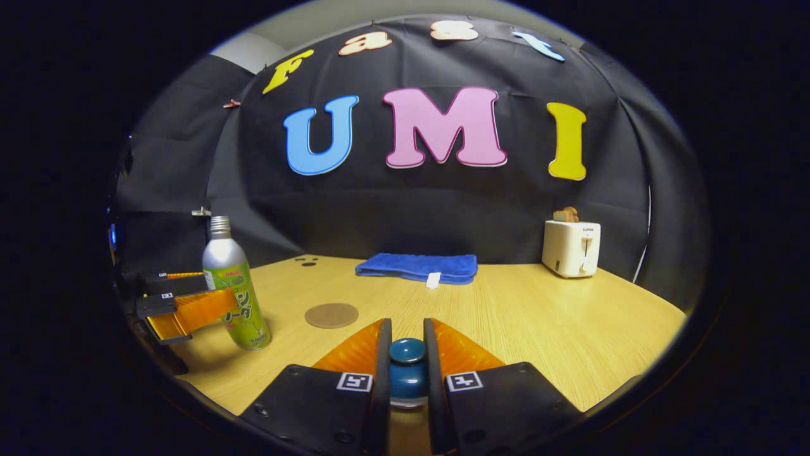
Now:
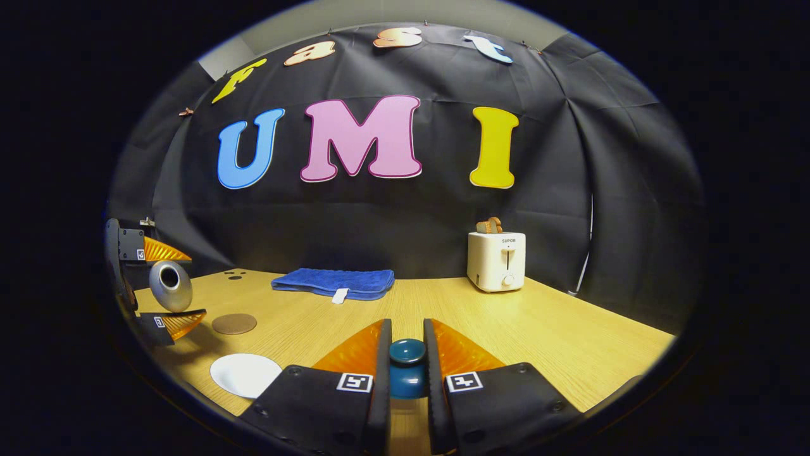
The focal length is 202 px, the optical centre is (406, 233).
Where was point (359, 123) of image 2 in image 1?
[443, 112]
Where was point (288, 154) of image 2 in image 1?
[368, 140]
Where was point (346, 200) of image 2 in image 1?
[433, 186]
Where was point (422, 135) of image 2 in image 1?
[504, 127]
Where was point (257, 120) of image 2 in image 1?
[328, 107]
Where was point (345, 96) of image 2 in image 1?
[422, 85]
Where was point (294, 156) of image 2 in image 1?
[375, 143]
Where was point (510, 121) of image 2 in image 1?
[579, 117]
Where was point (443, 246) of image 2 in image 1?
[522, 233]
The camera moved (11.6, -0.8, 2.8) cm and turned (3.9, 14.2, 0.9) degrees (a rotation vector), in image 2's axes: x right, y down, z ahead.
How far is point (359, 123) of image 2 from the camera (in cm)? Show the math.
Match in image 1: (443, 112)
Lens distortion: too large to triangulate
Estimated depth ≈ 52.0 cm
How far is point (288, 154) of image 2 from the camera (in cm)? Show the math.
Match in image 1: (368, 140)
Lens distortion: too large to triangulate
Estimated depth ≈ 52.4 cm
